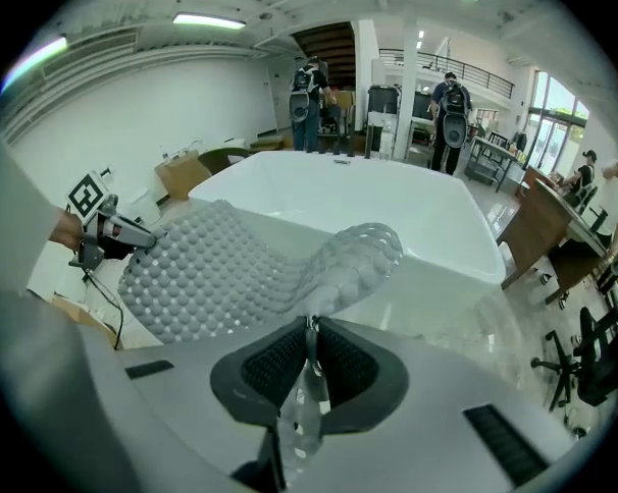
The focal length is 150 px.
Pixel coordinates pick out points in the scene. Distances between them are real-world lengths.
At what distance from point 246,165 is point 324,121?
2.639 m

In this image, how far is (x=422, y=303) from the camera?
1.387 feet

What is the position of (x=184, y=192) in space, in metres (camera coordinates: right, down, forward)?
(-1.979, -0.844, 1.955)

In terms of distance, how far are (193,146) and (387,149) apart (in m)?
3.287

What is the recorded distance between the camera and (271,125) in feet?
12.156

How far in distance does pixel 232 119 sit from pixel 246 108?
1.798ft

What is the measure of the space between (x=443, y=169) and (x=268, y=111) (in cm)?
445.4

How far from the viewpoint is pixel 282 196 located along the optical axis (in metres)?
1.241

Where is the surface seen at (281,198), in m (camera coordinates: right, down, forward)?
(-0.232, -0.413, 1.258)

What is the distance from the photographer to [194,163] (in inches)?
74.52

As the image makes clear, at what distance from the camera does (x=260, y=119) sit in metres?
3.291

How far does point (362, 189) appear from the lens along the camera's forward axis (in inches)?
35.25

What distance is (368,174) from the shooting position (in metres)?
0.828

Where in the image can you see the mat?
(227, 272)

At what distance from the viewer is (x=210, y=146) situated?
252.5cm

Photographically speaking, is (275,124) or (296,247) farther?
(275,124)

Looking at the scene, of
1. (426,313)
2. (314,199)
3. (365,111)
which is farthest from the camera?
(365,111)

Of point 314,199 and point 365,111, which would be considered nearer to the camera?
point 314,199
